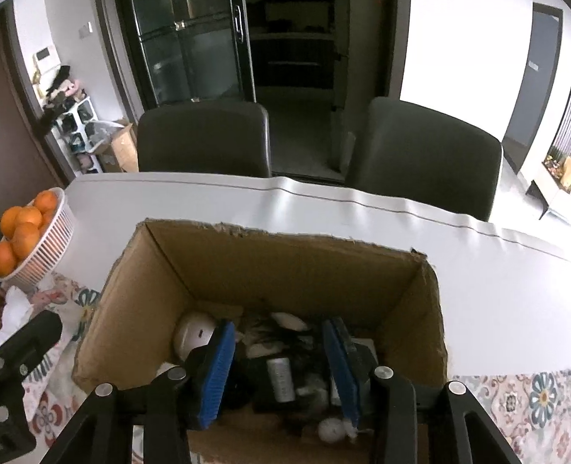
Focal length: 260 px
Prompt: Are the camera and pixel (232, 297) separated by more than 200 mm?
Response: yep

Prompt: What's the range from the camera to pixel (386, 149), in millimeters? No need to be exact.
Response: 547

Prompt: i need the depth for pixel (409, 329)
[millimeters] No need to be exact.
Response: 173

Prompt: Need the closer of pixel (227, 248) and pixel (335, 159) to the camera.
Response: pixel (227, 248)

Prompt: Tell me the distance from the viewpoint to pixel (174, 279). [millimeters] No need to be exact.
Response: 252

